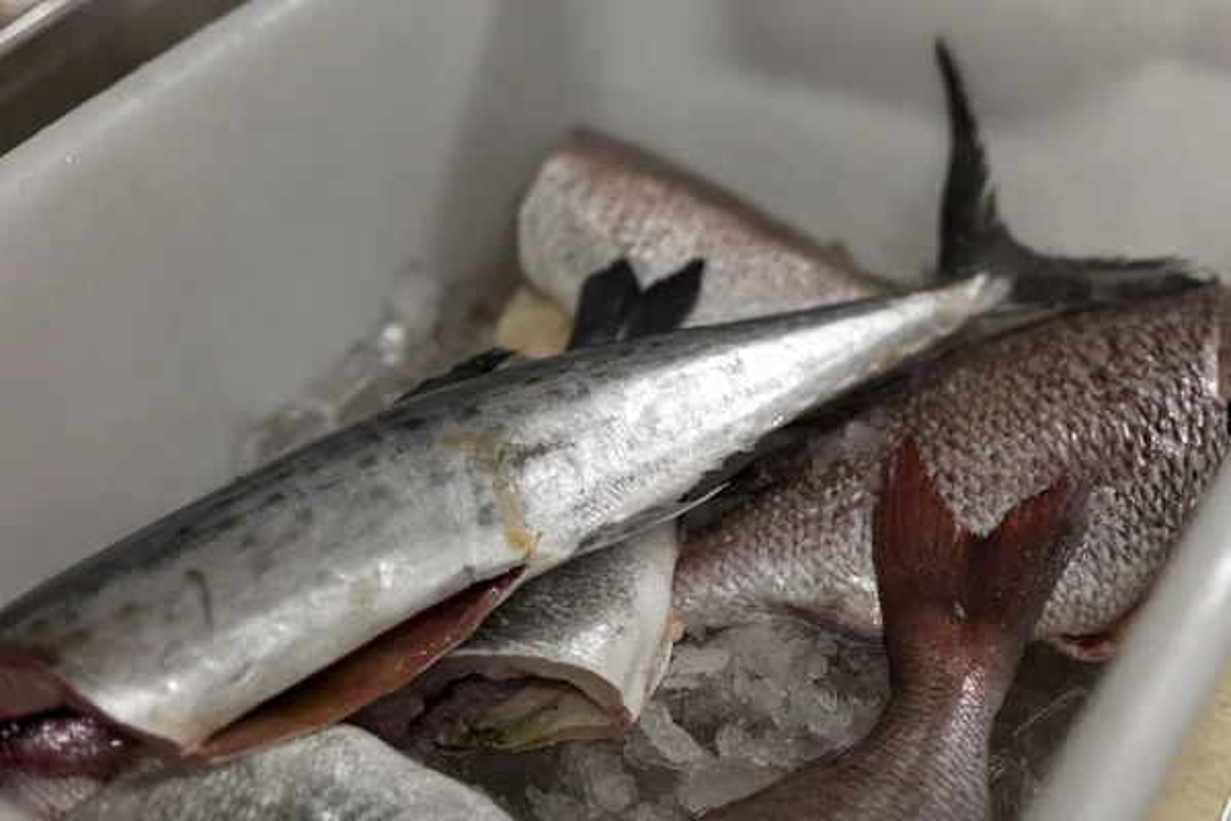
As seen in the photo, which lies farther from the camera: the fish tail located at [1010, 255] or the silver fish located at [1000, 438]?
The fish tail.

As seen in the photo, which lies farther from the camera: the surface at [1229, 198] or the surface at [429, 452]?
The surface at [1229, 198].

Need depth of the surface at [1190, 159] from the camera. I need it in mm. No need to be exact.
623 mm.

Quick one: depth of the surface at [411, 132]? I need it in mm. No need to be exact.
629 mm.

Tell me the distance between the silver fish located at [1000, 438] and the fish tail located at [1010, 255]. I need it in mm. No need to be exact.
102 mm.

how far away is the surface at [429, 452] from the surface at [1229, 198]
I need it in mm. No need to be exact.
313 mm.

